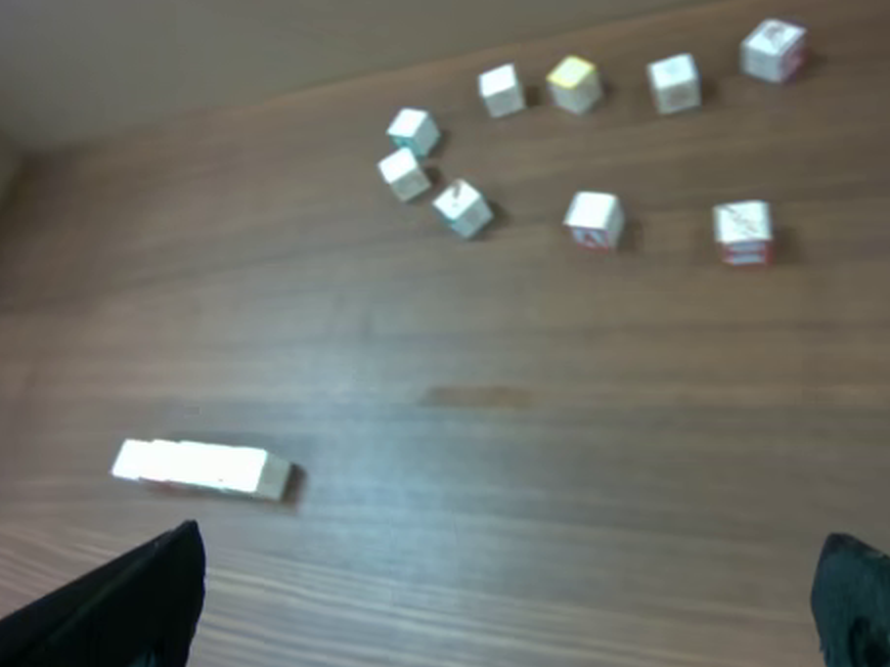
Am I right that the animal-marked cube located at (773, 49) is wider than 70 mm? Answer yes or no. no
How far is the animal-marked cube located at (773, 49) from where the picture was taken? I'd say 47.0 cm.
